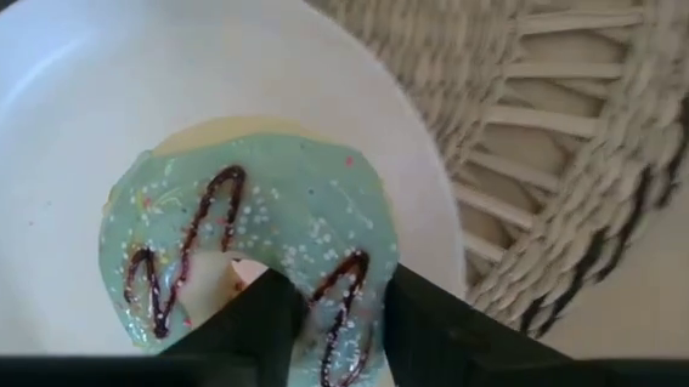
Best lateral move for the gripper to clear the white plate near <83, 77>: right.
The horizontal direction the white plate near <83, 77> must move in the image to reach the mini donut near <247, 189> is right.
The white plate near <83, 77> is the target; the vertical direction the mini donut near <247, 189> needs to travel in the image is up.
the depth move for the mini donut near <247, 189> to reach the white plate near <83, 77>, relative to the camera, is farther
